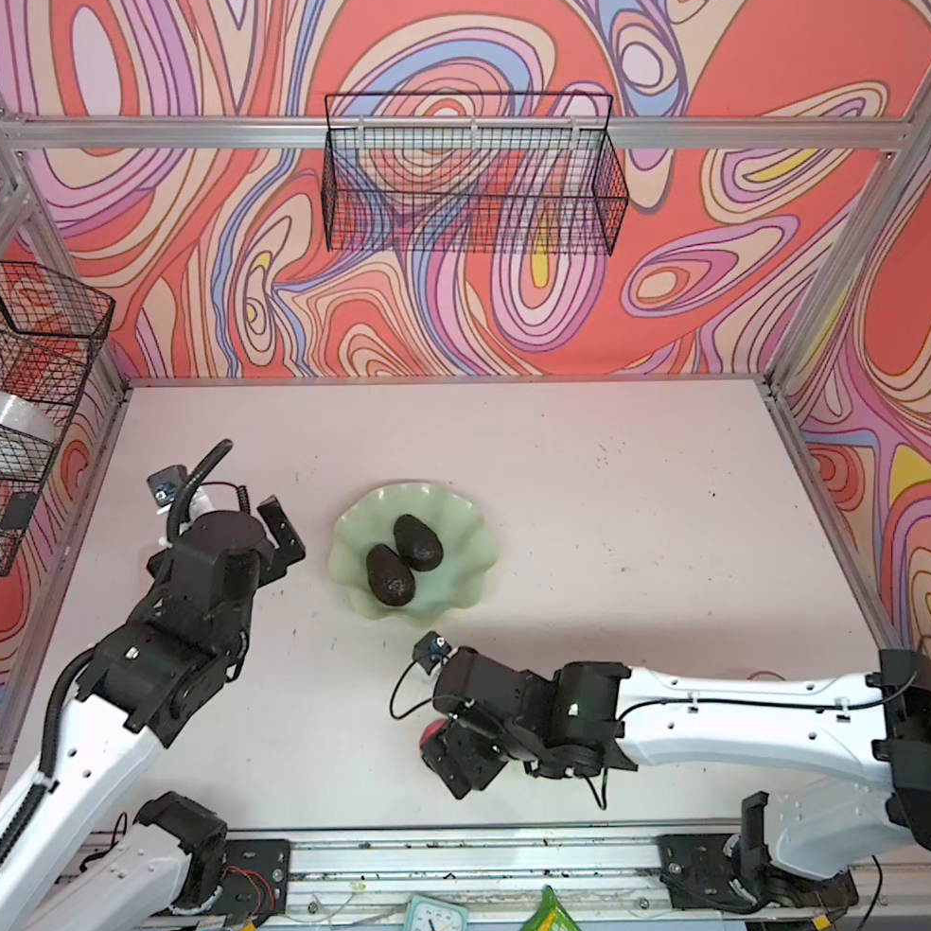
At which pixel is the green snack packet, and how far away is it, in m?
(548, 922), 0.711 m
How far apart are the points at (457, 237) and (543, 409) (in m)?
0.332
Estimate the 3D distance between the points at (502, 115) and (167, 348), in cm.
67.9
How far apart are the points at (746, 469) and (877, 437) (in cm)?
18.3
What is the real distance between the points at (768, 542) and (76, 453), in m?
1.096
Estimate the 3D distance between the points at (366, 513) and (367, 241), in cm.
42.1
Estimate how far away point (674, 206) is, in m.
1.037
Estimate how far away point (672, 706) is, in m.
0.522
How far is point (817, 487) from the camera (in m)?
1.157
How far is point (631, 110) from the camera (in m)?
0.935
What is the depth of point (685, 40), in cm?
86.4
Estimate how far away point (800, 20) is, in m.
0.840
